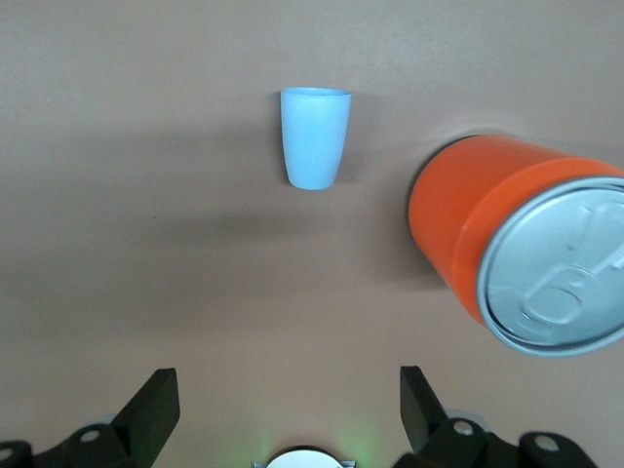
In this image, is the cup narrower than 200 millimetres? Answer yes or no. Yes.
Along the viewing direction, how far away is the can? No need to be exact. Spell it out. Three hundred three millimetres.
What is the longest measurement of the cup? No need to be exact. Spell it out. One hundred nineteen millimetres.
